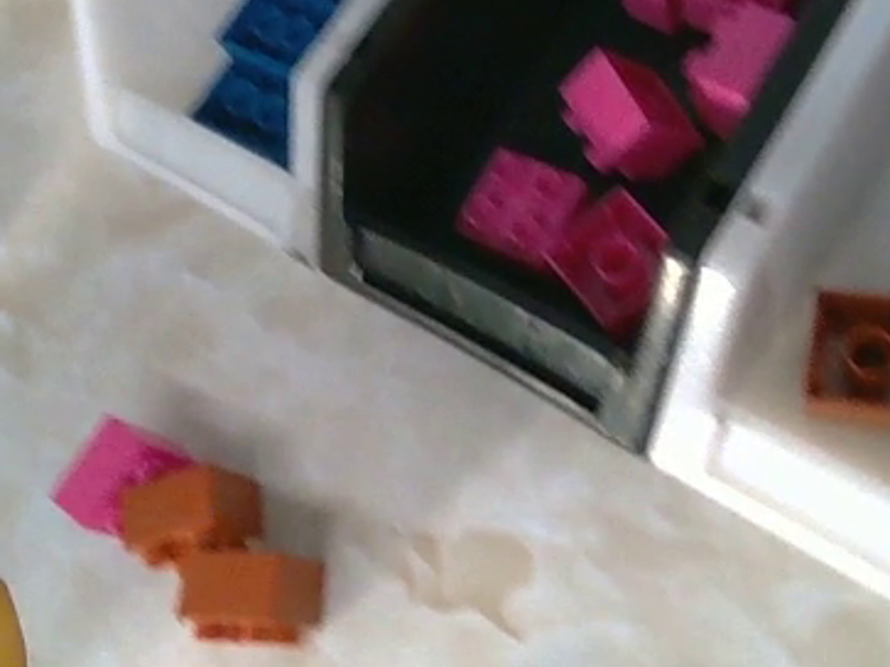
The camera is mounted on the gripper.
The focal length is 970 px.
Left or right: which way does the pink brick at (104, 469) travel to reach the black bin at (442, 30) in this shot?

right

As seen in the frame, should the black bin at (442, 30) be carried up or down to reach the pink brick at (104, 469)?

down

